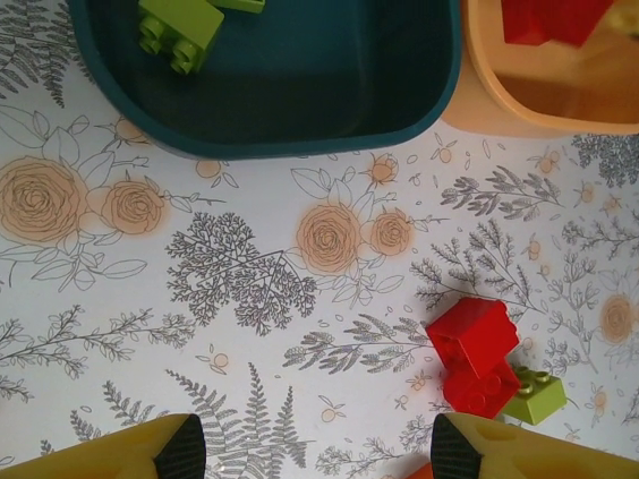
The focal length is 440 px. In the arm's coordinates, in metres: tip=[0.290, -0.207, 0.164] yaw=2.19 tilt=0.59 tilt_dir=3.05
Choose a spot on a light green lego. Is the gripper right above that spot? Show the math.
Light green lego: at (178, 28)
Spot straight below the gripper: (202, 336)
Error right in the picture ~ -0.013 m
Error up in the picture ~ 0.140 m
Picture right, in the arm's axes = (cos(yaw), sin(yaw)) = (cos(2.19), sin(2.19)) = (-0.580, 0.814)
Picture up, in the arm's axes = (-sin(yaw), cos(yaw)) = (-0.814, -0.580)
Move = error right * picture right + error up * picture up = -0.013 * (-0.580, 0.814) + 0.140 * (-0.814, -0.580) = (-0.106, -0.092) m
New position = tip + move = (0.290, -0.207) + (-0.106, -0.092) = (0.184, -0.299) m
Length of the move = sqrt((-0.106)**2 + (-0.092)**2) = 0.140 m
Lined up (within 0.02 m)? 0.140 >= 0.02, so no
